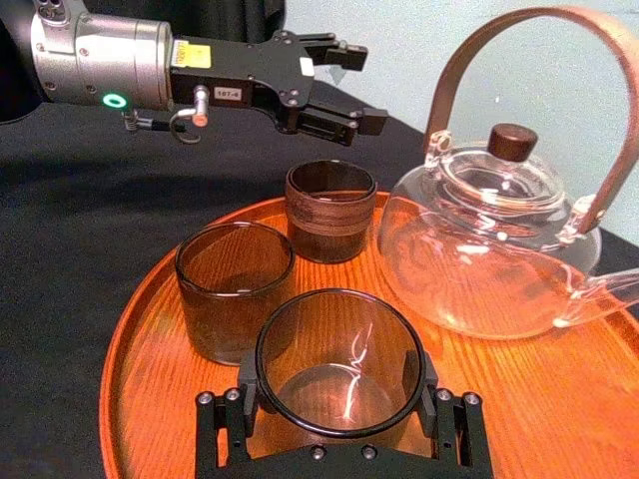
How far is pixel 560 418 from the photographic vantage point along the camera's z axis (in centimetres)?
21.8

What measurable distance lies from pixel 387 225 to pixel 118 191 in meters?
0.282

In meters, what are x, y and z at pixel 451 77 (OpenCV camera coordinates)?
(0.088, -0.114, 0.265)

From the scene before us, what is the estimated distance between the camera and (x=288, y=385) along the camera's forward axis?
0.193 meters

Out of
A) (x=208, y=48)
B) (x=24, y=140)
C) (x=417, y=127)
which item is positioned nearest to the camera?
(x=208, y=48)

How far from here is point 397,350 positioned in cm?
18.1

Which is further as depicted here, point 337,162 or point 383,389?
point 337,162

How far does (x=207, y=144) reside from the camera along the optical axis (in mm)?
502

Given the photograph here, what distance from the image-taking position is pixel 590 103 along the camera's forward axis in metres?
0.385

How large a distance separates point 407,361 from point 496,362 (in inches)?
4.15

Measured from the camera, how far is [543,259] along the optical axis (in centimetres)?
22.9

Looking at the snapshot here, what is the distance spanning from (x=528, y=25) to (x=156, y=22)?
1.243 feet

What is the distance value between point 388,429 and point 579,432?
133mm

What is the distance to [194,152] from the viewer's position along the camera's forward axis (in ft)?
1.574

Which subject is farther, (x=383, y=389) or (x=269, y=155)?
(x=269, y=155)

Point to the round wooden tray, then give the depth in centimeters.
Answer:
(558, 398), 22.8 centimeters

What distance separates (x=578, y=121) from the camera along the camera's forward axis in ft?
1.309

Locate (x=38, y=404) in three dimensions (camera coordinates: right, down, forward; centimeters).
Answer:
(-15.3, 8.6, 21.1)
